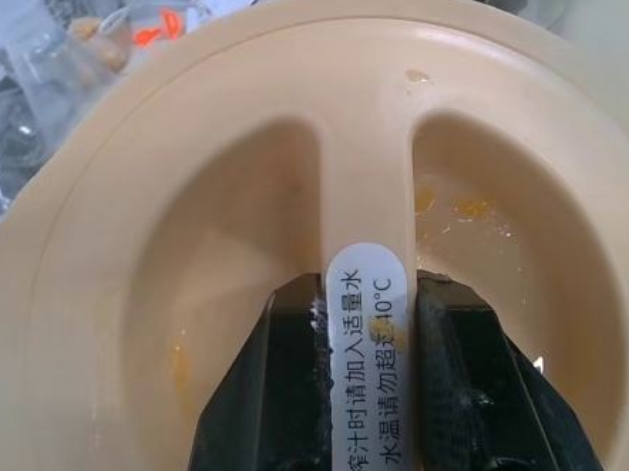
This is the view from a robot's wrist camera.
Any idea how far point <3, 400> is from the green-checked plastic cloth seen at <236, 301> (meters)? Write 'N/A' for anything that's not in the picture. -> N/A
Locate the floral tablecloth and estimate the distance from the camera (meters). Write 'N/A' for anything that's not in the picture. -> N/A
Locate the lid and estimate the distance from the camera (meters). Write 'N/A' for anything that's not in the picture. -> <144, 258>, 0.101 m
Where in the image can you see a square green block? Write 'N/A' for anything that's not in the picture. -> N/A
How far into the scene is point <7, 416>, counting from the camera (meters)? -> 0.090
